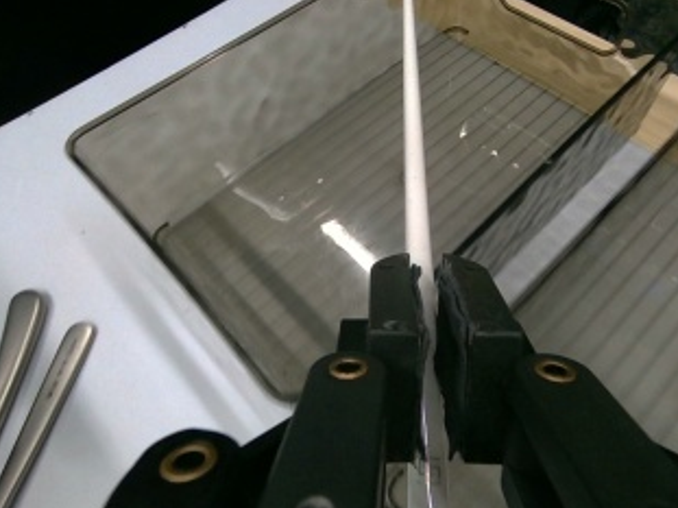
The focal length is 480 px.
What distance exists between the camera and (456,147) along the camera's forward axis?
279mm

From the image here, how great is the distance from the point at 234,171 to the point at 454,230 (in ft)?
0.433

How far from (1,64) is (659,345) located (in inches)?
18.12

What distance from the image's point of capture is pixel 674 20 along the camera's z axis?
222 millimetres

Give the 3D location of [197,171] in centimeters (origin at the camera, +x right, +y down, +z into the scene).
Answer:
(-7.6, -4.5, 26.4)

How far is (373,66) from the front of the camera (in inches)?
12.16

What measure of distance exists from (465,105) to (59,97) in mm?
278

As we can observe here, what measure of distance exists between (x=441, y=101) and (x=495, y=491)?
0.736 ft

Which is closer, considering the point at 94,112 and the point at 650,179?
the point at 650,179

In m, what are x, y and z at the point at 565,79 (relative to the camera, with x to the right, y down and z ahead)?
(0.144, -0.111, 0.290)

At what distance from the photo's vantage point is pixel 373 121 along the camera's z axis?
0.973 ft

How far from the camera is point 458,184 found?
0.265 metres

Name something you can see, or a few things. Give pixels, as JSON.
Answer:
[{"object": "stick", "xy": [415, 160]}]

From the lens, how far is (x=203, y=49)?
0.357m

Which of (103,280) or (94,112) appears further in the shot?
(94,112)

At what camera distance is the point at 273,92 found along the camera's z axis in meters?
0.267

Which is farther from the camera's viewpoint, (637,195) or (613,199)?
(637,195)

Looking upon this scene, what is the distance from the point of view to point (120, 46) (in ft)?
1.245
